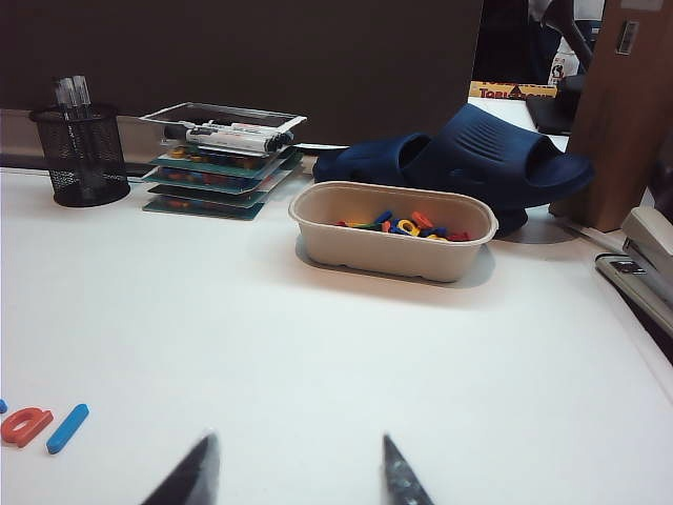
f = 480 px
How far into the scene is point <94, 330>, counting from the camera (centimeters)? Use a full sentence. Relative to the camera, point <94, 330> sits at a depth of 35.8 cm.
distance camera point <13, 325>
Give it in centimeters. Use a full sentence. From the lens, point <13, 325> is about 36.1 cm away.
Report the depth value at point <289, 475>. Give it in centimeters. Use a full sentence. Measured from the camera, point <289, 475> is 25.7 cm away.
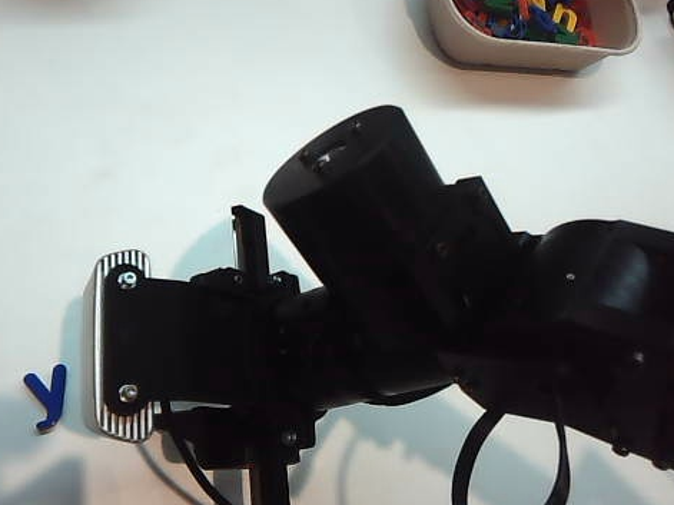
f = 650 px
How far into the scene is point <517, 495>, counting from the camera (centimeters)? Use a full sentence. Relative to the camera, point <517, 495> sits at a depth of 42.8 cm.
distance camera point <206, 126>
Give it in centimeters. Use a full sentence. From the lens, point <206, 126> is about 45.4 cm away.
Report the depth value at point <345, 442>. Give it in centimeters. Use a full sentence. Measured from the camera, point <345, 442> is 40.4 cm away.
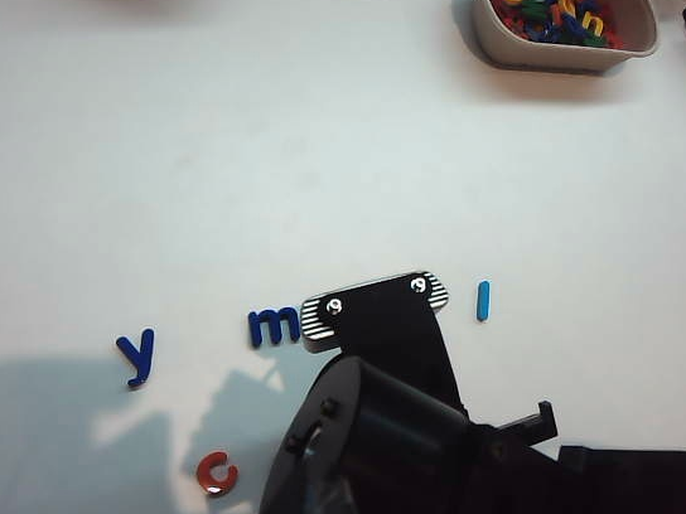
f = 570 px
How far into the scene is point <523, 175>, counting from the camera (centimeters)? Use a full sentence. Relative to the camera, point <523, 175> sits at a depth of 49.9 cm.
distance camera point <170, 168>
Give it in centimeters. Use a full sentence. From the lens, point <170, 168> is about 42.1 cm away.
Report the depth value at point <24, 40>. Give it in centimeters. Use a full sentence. Measured from the camera, point <24, 40> is 42.5 cm away.
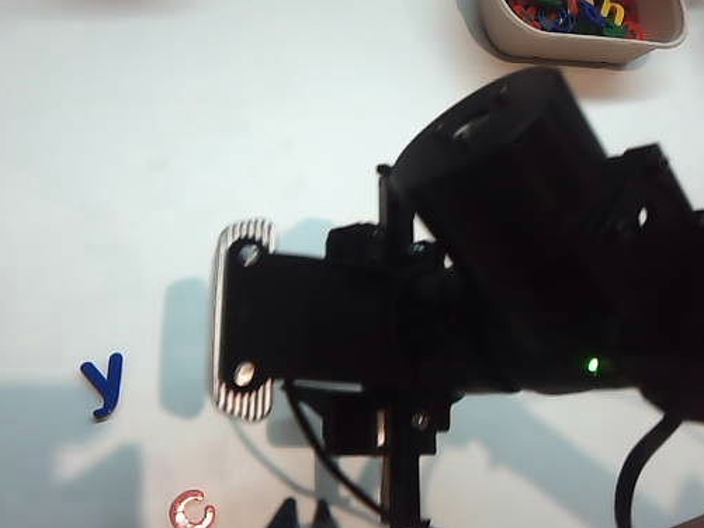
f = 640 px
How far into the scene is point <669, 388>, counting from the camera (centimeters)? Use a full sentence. Relative to the camera, point <669, 388> sits at a depth of 18.4 cm.
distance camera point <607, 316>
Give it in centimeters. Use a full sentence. From the lens, point <607, 316> is about 18.5 cm away.
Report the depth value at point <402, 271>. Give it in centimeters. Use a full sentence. Measured from the camera, point <402, 271> is 26.3 cm away.
